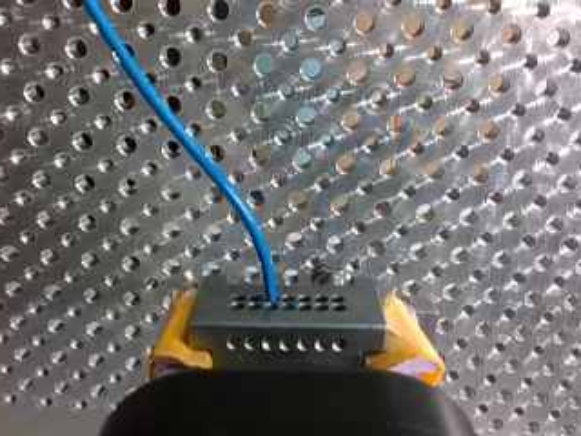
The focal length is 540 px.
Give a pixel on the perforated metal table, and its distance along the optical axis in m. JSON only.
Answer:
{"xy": [482, 182], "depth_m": 0.254}

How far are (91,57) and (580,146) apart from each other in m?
0.22

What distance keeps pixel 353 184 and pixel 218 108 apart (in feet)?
0.23

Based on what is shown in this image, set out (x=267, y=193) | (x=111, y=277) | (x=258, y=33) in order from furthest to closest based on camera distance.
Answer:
1. (x=111, y=277)
2. (x=267, y=193)
3. (x=258, y=33)

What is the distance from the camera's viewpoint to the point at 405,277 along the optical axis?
0.27m

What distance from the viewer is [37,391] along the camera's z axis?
302 mm

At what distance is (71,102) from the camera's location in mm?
244

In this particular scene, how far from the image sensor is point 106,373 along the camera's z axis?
0.30 meters

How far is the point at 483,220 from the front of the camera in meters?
0.26

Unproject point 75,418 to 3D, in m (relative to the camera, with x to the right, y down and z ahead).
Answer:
(-0.123, 0.115, 0.309)

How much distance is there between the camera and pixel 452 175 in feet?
0.83

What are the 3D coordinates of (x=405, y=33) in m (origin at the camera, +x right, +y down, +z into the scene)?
(0.048, -0.077, 0.231)

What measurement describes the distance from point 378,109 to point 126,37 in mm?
113

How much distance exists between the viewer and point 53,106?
0.24m

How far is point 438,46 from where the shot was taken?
233mm

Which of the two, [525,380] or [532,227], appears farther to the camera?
[525,380]

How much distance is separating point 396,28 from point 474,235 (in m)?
0.10

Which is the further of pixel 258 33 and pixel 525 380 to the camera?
pixel 525 380
